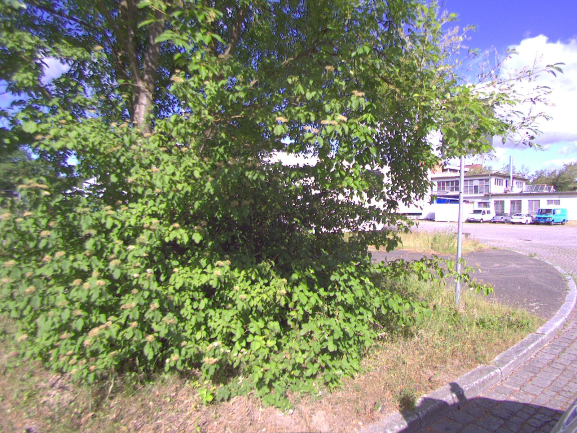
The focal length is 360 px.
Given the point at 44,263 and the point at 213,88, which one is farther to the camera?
the point at 44,263

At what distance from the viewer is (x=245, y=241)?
12.4 ft

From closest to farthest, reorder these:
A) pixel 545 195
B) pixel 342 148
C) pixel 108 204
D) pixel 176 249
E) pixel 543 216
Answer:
pixel 342 148, pixel 108 204, pixel 176 249, pixel 543 216, pixel 545 195

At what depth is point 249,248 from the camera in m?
3.72

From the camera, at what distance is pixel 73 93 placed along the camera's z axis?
10.8ft

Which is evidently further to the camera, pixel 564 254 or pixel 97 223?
pixel 564 254

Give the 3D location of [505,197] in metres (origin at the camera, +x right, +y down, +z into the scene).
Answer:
(32.94, -2.81, 52.64)

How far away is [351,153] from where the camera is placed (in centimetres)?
243

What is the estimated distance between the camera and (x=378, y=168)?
2.53 metres

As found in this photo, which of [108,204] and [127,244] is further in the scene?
[108,204]

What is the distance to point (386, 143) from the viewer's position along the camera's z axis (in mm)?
2513

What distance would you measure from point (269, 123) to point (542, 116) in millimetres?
2019

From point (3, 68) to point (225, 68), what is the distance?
2.06 m

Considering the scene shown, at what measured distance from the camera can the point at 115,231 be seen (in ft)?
8.42

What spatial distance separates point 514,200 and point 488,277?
2107 inches

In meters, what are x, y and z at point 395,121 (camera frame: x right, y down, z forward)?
(0.70, -0.60, 2.31)

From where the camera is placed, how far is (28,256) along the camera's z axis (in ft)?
8.27

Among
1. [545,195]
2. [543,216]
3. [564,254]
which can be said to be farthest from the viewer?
[545,195]

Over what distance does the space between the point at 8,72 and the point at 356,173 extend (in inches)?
93.6

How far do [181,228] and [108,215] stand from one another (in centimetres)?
57

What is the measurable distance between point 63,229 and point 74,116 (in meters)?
0.78

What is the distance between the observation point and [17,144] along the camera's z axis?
226 centimetres

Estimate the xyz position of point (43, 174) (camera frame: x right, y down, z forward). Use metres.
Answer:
(-1.53, -0.25, 2.32)
